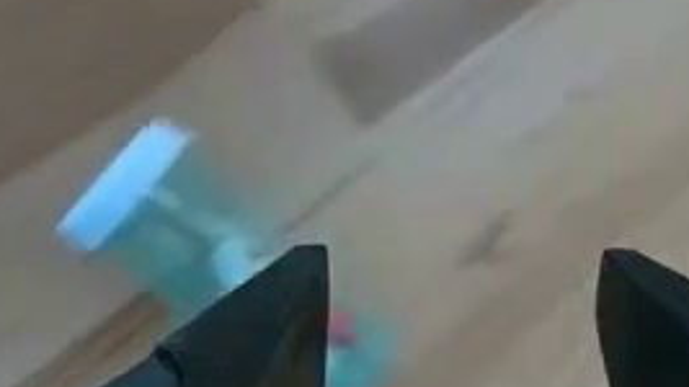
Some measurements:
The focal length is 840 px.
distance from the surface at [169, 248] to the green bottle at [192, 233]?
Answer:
~6 millimeters
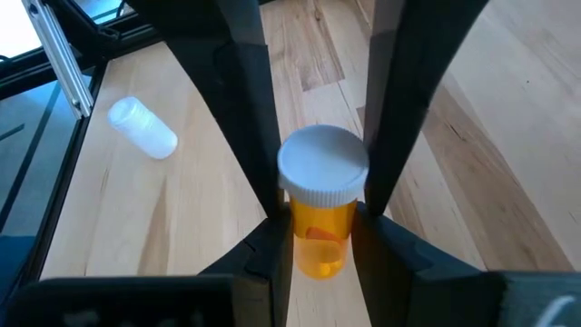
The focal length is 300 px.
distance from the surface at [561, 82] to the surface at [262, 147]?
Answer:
~269 millimeters
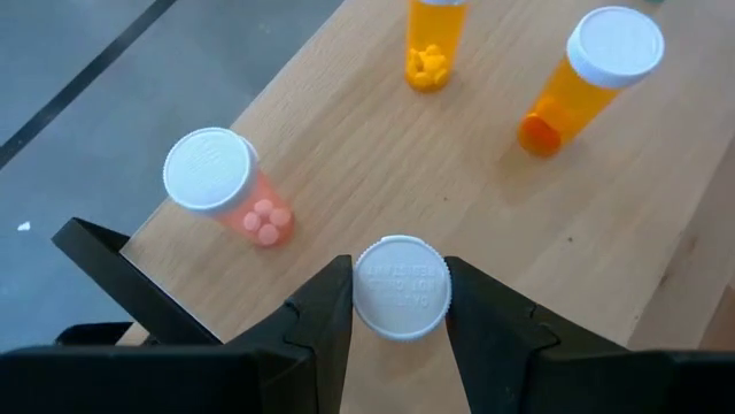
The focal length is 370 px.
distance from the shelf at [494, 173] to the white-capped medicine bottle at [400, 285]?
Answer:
~90 millimeters
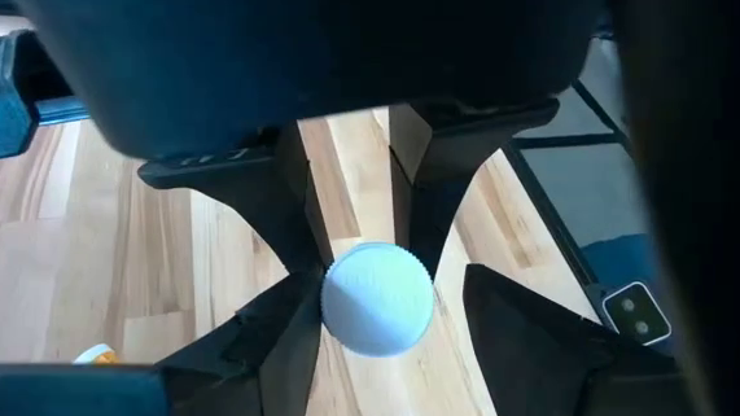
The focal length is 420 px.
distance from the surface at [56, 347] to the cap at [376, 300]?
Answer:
~256 millimeters
